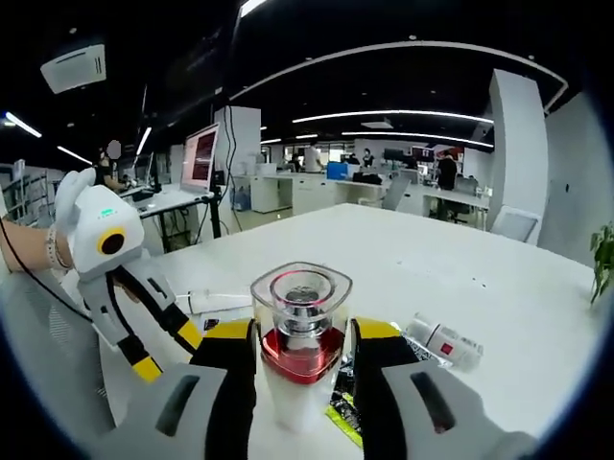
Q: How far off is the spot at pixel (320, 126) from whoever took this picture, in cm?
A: 475.9 centimetres
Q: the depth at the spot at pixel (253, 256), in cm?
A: 48.8 centimetres
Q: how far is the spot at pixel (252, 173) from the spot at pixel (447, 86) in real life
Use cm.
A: 396.0 centimetres
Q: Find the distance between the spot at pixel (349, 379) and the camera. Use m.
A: 0.175 metres
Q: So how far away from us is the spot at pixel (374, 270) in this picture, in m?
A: 0.417 metres
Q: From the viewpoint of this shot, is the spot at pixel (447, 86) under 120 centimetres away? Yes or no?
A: No
